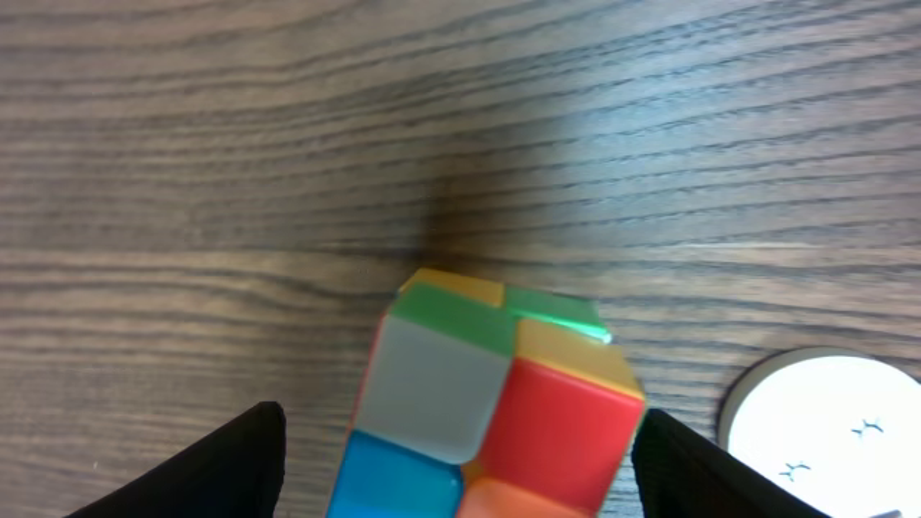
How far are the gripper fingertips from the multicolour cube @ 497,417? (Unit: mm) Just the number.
12
